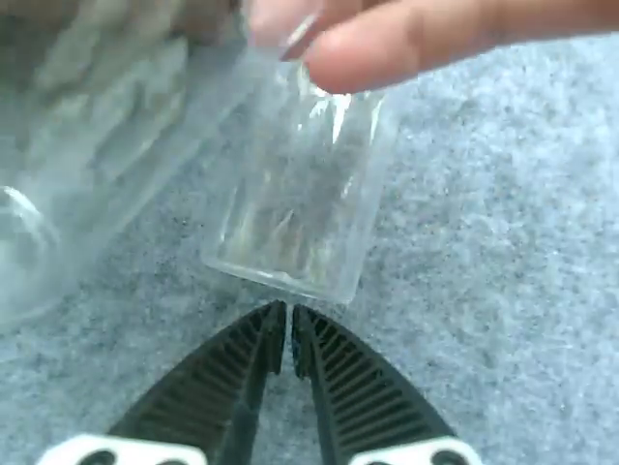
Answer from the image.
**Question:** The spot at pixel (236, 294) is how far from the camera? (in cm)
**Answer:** Approx. 13.5 cm.

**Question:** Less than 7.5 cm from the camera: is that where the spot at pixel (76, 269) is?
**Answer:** No.

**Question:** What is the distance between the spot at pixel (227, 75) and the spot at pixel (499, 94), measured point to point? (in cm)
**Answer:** Approx. 9.1 cm.

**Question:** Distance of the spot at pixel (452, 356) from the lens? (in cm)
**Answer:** Approx. 13.5 cm.

